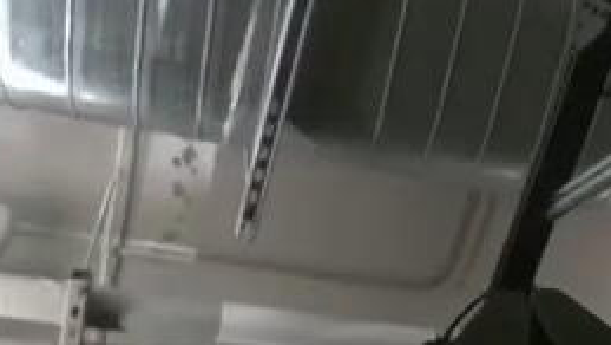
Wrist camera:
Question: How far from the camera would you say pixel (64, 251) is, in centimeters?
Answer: 199.9

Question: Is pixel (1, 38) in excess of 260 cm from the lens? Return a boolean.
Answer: False

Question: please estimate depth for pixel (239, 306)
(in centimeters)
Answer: 171.5

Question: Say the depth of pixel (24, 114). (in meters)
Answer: 1.927

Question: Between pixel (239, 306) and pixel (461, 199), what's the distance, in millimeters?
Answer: 736

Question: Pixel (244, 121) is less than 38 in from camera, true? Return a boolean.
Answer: False

